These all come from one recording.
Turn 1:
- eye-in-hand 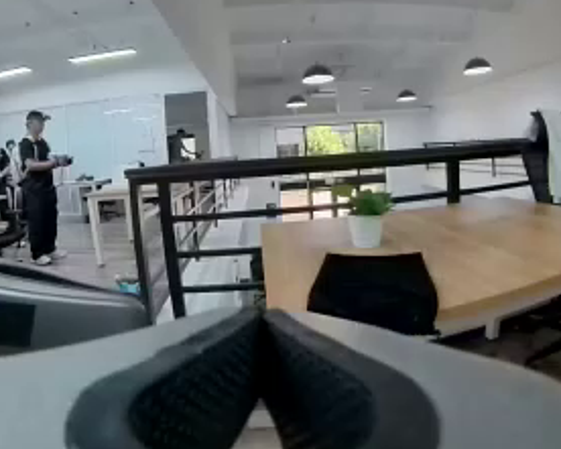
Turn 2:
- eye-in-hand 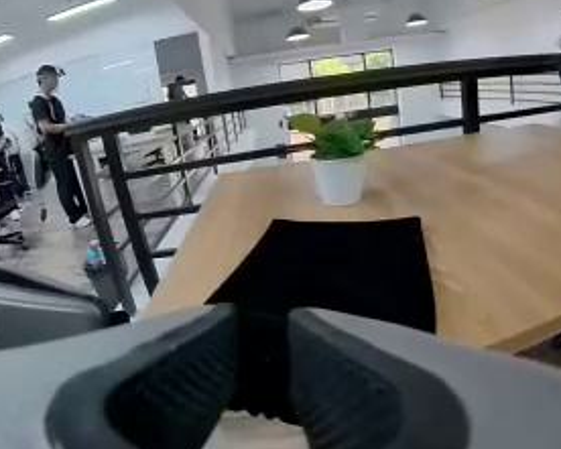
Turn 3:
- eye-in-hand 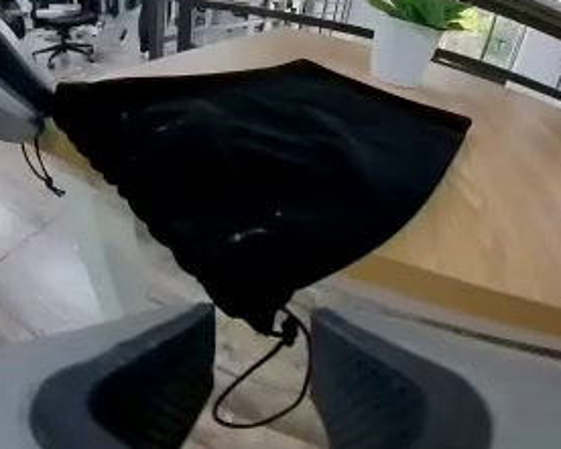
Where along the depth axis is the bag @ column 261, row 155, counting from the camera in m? about 0.18 m
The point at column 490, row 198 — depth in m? about 0.21 m
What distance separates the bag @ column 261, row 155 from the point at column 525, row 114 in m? about 0.58 m
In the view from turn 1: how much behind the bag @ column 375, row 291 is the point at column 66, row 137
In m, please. about 3.95 m
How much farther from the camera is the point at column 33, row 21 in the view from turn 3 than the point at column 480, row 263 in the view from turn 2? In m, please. 1.55 m
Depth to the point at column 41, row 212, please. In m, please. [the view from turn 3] about 1.09 m
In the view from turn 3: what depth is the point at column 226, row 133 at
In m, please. about 0.19 m
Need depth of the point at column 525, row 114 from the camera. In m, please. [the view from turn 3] about 0.48 m
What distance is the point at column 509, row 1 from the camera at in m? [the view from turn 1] about 3.85 m
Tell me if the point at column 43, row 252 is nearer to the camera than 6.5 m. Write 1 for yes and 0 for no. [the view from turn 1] 1
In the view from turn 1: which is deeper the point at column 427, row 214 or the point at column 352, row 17 the point at column 352, row 17
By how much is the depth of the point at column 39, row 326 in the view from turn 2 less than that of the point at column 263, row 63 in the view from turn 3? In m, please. 0.27 m
